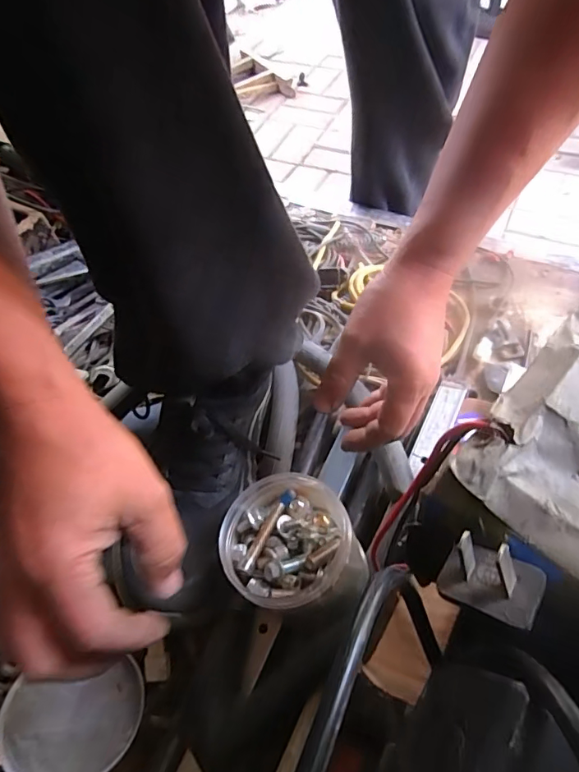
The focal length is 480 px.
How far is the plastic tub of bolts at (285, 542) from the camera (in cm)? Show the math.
Edge pixels: (286, 472), (285, 611)
True span: about 9.6 cm
Apparent span = sqrt((286 - 285)^2 + (611 - 472)^2) = 139 px
Depth = focal length * true span / apparent span = 480 * 9.6 / 139 = 33.2 cm
